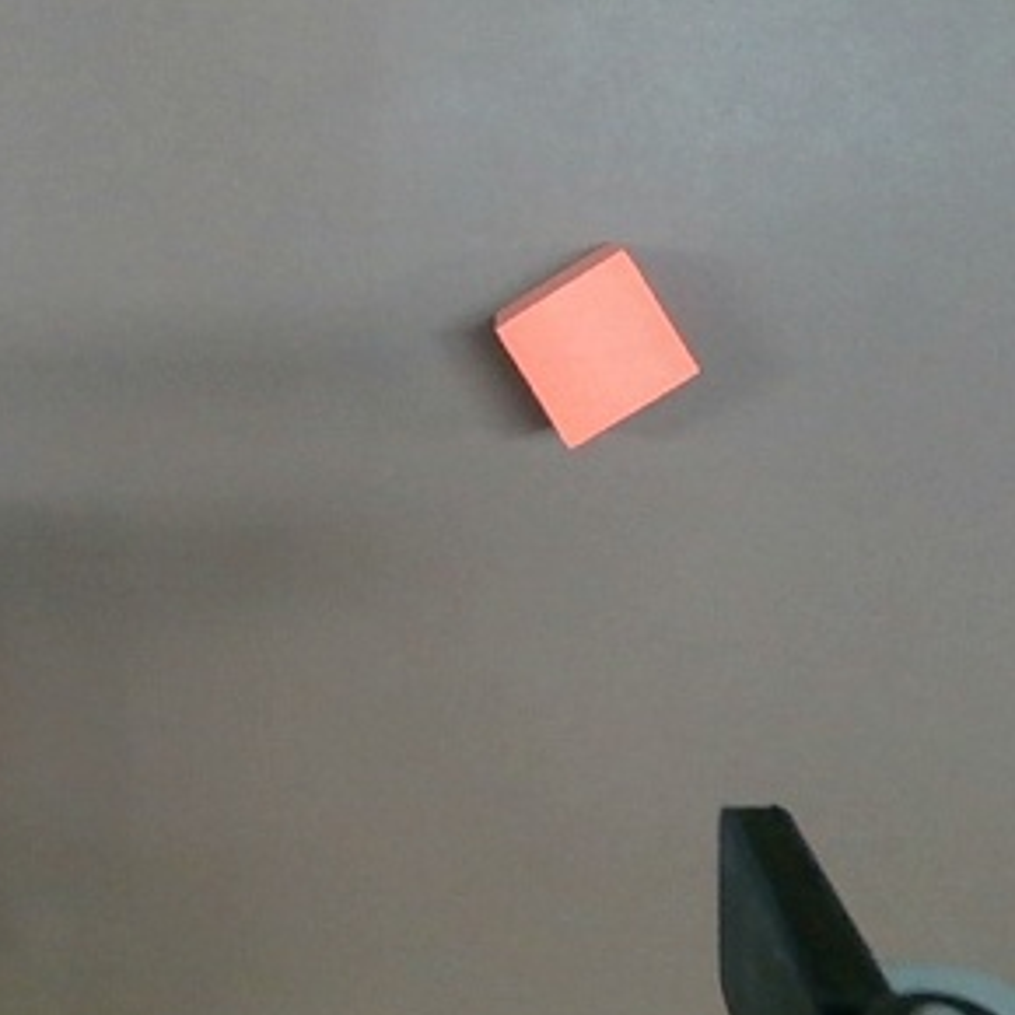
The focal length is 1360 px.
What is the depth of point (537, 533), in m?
0.621
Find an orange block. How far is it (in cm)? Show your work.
Position in the image: (596, 348)
Endpoints: (553, 277), (636, 411)
Size in the image = √((636 − 553)² + (411 − 277)²) = 158 px
Physical size ≈ 6.4 cm
Distance from the camera = focal length × physical size / size in the image = 1360 × 6.4 / 158 = 55.1 cm
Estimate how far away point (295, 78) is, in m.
0.603
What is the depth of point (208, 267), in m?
0.614
